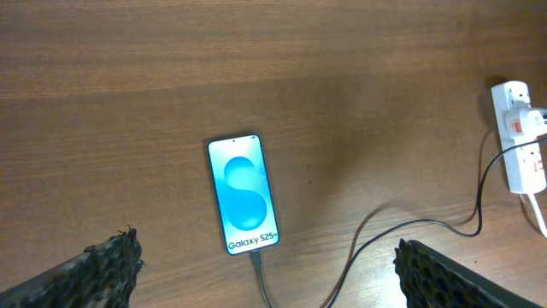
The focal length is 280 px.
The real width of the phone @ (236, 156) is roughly 7.3 centimeters.
